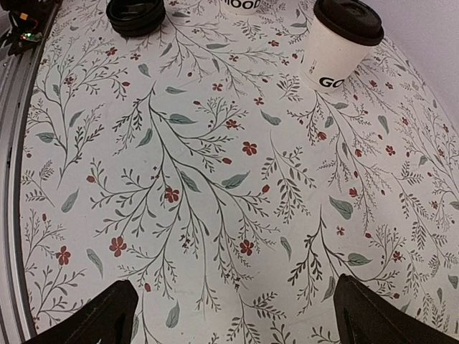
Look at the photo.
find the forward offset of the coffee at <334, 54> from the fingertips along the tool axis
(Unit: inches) It's 8.4 in.
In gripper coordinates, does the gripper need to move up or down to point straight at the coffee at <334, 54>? It's up.
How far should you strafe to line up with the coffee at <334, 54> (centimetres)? Just about 11.9 cm right.
